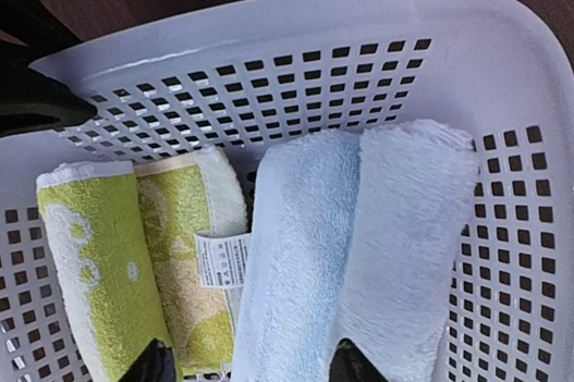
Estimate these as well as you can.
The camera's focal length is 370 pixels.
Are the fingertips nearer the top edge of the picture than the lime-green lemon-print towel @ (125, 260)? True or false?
False.
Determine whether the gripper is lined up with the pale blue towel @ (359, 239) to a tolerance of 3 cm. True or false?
False.
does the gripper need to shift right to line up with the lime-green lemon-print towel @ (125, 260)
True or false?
False.
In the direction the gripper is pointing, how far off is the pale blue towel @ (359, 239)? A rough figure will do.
6 cm.
